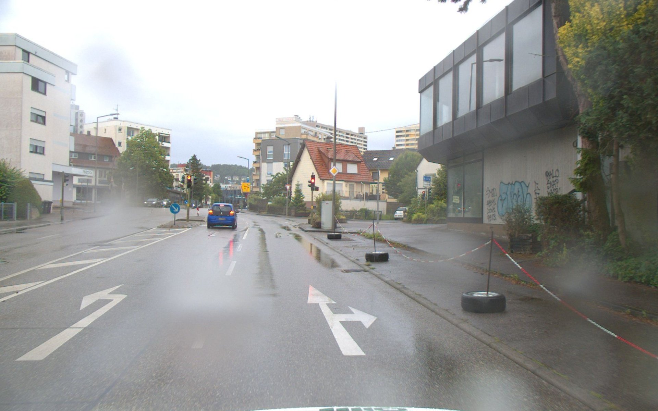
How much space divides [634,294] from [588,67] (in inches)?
149

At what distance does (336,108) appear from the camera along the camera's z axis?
30.3 m

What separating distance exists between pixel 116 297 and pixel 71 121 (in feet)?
195

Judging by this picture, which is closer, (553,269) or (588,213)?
(553,269)

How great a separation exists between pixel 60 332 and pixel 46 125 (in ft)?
176

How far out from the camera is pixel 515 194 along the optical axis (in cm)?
2021

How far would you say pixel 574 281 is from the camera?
981 cm

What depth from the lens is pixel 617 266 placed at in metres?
10.6

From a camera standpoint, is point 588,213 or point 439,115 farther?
point 439,115

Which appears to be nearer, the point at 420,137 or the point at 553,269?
the point at 553,269

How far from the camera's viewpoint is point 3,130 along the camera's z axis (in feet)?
164

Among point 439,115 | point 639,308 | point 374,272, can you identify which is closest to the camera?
point 639,308

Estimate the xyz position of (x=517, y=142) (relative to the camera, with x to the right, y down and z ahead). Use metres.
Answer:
(6.68, -2.07, 20.16)

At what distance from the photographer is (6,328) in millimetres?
6480

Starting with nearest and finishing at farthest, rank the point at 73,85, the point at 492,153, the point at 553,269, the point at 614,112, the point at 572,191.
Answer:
1. the point at 614,112
2. the point at 553,269
3. the point at 572,191
4. the point at 492,153
5. the point at 73,85

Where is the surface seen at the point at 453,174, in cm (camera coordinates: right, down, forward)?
(586, -127, 2716)

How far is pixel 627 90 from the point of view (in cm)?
927

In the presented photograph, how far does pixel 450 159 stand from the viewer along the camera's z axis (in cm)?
2723

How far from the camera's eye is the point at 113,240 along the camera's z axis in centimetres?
1990

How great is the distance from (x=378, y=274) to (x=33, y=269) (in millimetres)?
7219

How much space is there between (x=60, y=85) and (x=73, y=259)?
52058mm

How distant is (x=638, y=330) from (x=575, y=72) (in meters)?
5.35

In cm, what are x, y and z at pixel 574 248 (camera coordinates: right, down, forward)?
(535, 100, 1235)
